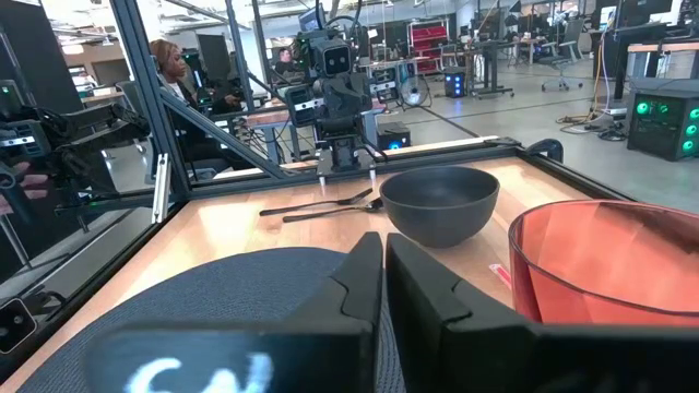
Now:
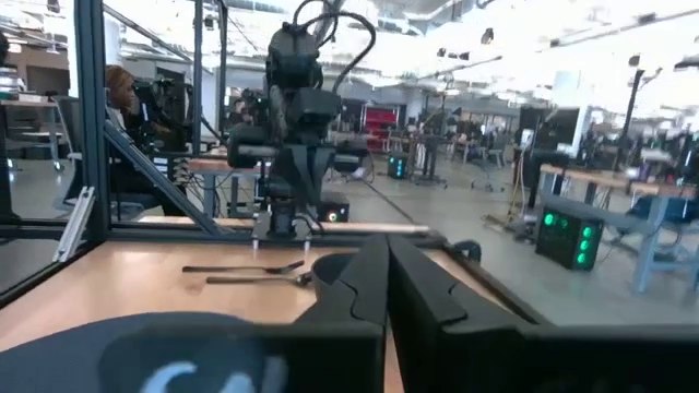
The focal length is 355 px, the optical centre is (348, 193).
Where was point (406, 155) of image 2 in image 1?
[463, 70]
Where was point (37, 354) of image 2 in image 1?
[158, 295]
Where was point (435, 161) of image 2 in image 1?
[496, 69]
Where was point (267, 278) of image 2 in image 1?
[338, 210]
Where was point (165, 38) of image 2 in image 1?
[198, 4]
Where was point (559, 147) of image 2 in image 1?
[653, 19]
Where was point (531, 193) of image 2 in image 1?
[617, 83]
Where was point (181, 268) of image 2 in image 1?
[259, 212]
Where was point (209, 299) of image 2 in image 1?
[289, 235]
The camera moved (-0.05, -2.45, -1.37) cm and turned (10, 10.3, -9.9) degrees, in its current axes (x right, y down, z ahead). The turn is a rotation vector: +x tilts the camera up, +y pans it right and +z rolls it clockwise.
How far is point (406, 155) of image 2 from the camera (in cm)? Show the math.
Same point in image 1: (463, 70)
Lens distortion: small
With the camera's turn undone = (463, 70) rotated by (-10, -10.3, 9.9) degrees = (405, 154)
Disparity in x = 405 - 406 = -1 px, too small to triangulate
Depth ~ 502.1 cm
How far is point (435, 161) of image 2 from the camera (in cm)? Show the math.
Same point in image 1: (496, 69)
Lens distortion: small
With the camera's turn undone = (496, 69) rotated by (-10, -10.3, 9.9) degrees = (434, 159)
Disparity in y = 159 - 161 = -2 px, too small to triangulate
Depth ~ 505.9 cm
